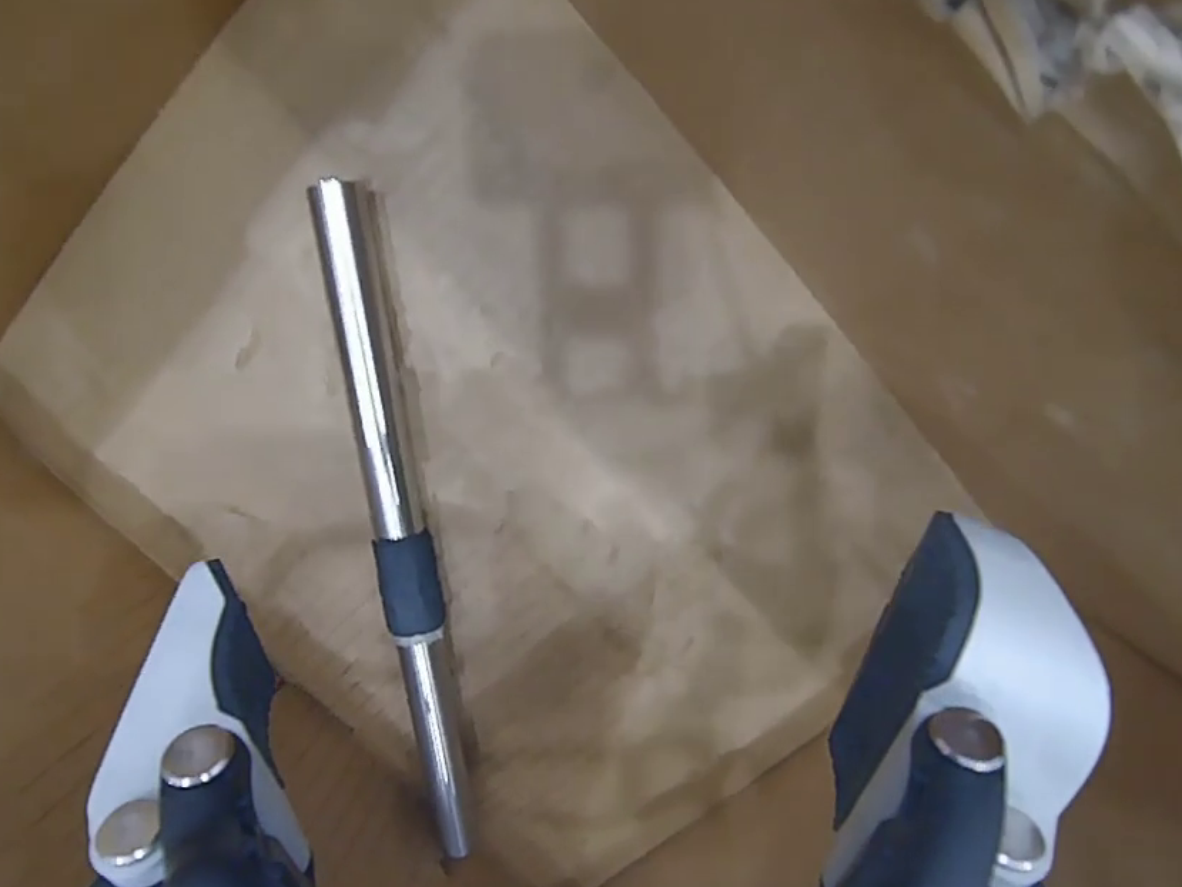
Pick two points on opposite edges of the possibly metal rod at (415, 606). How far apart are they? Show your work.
Real size ≈ 21.9 cm
Opposite edges: (338, 179), (461, 858)
Size in the image = √((461 − 338)² + (858 − 179)²) = 690 px
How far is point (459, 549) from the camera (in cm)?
23.2
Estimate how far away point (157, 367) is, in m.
0.219
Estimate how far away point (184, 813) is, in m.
0.077
